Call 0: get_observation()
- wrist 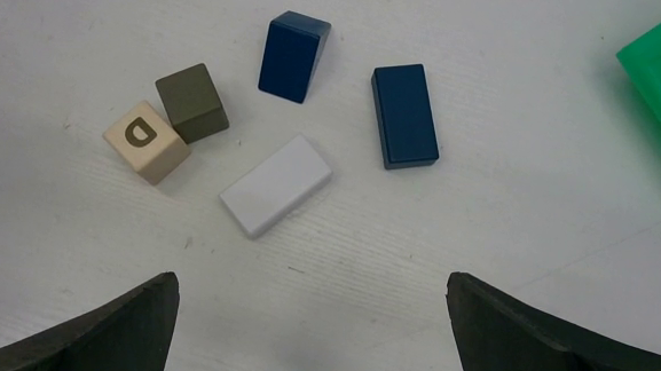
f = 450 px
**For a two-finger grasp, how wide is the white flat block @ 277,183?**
Around 3.0 centimetres.

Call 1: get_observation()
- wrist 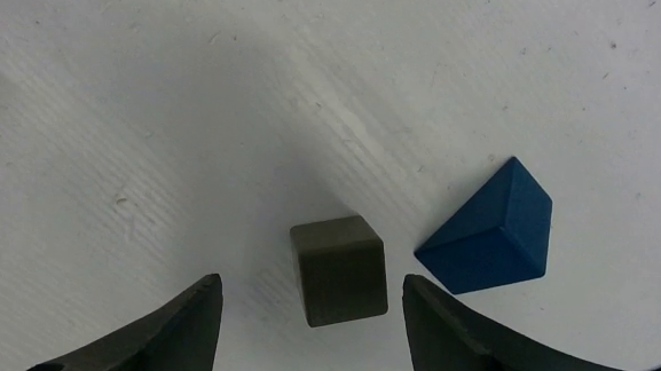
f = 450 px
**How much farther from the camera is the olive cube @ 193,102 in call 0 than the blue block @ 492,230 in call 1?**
8.1 centimetres.

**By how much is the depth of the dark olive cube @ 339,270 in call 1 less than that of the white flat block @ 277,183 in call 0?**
10.0 centimetres.

